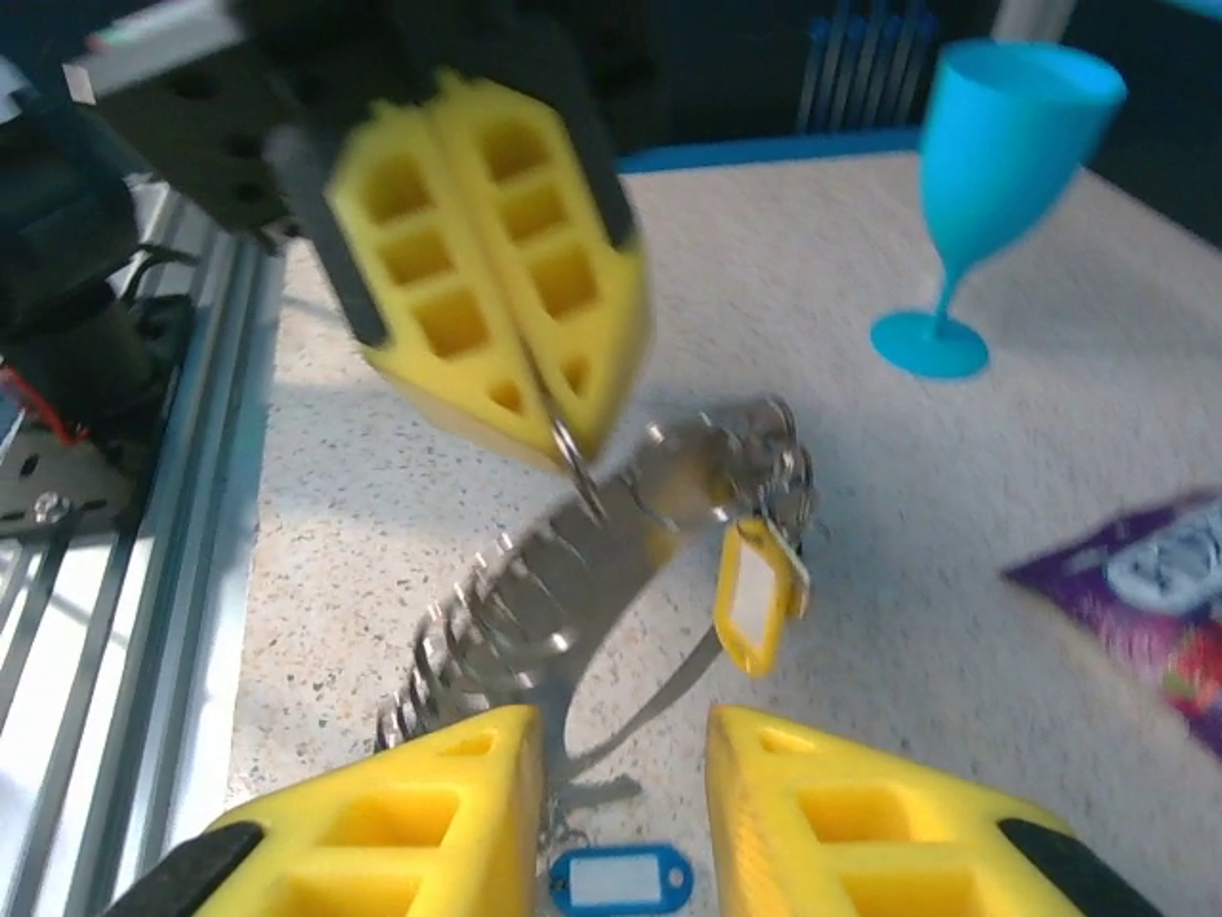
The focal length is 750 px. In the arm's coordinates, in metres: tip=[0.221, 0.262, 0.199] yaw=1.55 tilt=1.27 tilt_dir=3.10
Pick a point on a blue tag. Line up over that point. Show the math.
Blue tag: at (611, 883)
Where the gripper would land: below the image
Offset right in the image: about 0.004 m
Offset up in the image: about 0.041 m
Image right, in the arm's axes = (cos(yaw), sin(yaw)) = (cos(1.55), sin(1.55)) = (0.021, 1.000)
Image up, in the arm's axes = (-sin(yaw), cos(yaw)) = (-1.000, 0.021)
Move = offset right * image right + offset up * image up = 0.004 * (0.021, 1.000) + 0.041 * (-1.000, 0.021) = (-0.041, 0.005) m
Goal = tip + move = (0.221, 0.262) + (-0.041, 0.005) = (0.180, 0.267) m
Length of the move = sqrt((-0.041)^2 + 0.005^2) = 0.041 m
Lined up before moving (within 0.02 m)? 0.041 >= 0.02, so no
